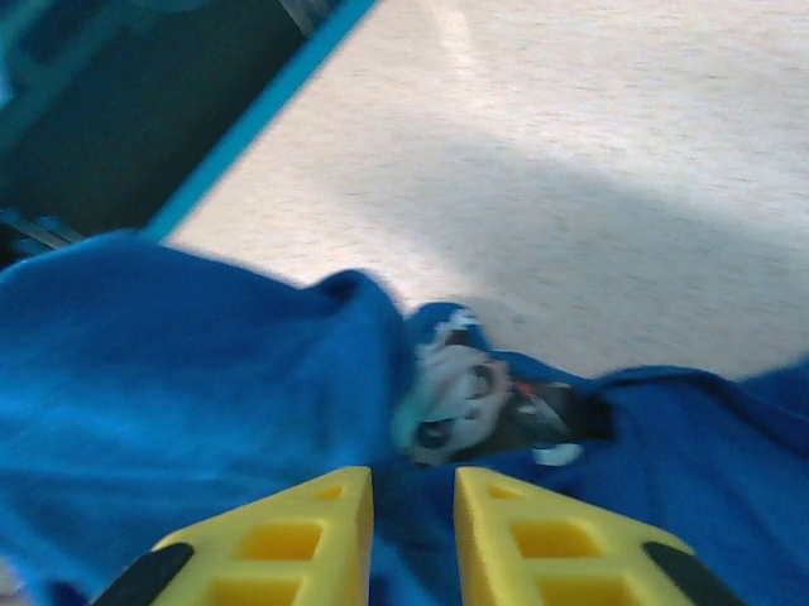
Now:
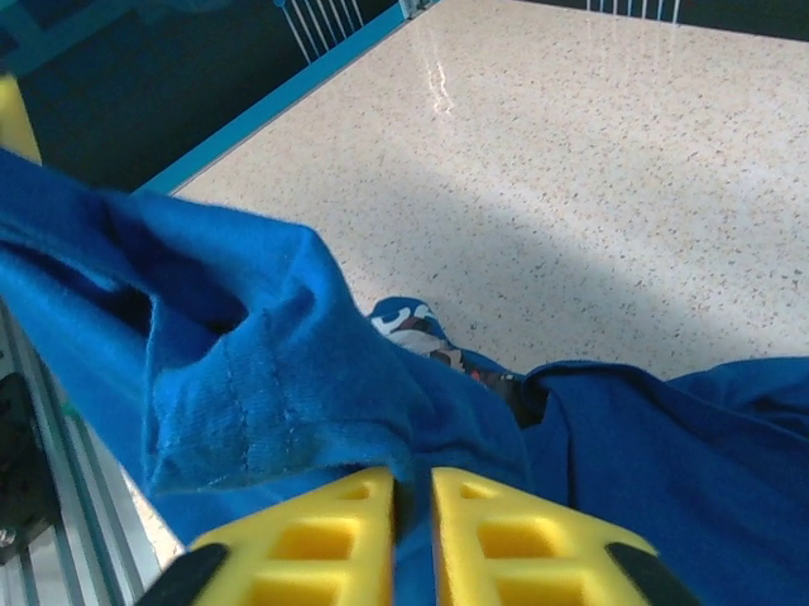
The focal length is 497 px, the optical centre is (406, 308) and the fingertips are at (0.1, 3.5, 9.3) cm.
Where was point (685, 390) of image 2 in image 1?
[768, 398]
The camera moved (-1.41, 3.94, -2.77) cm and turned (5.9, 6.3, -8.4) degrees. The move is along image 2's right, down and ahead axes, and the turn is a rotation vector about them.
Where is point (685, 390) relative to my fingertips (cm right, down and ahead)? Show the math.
Same point in image 1: (768, 398)
Lens distortion: small
Corrected for the turn = (768, 398) rotated by (-5.9, -6.3, 8.4) degrees = (680, 490)
Disparity in y = 490 - 390 = 100 px
Pixels from centre = 490 - 308 = 182 px
Depth = (focal length * move down - pixels from centre * move ahead) / disparity = (497 * 3.94 - 182 * (-2.77)) / 100 = (1958.18 - (-504.14)) / 100 = 2462.32 / 100 = 24.6 cm
Right of the camera ~ 14.0 cm
Down from the camera ~ 4.1 cm
Offset = (right, down, depth) - fingertips = (14.0, 4.1, 24.6) - (0.1, 3.5, 9.3) = (13.9, 0.6, 15.3) cm
Would the fingertips close on that exact spot? no
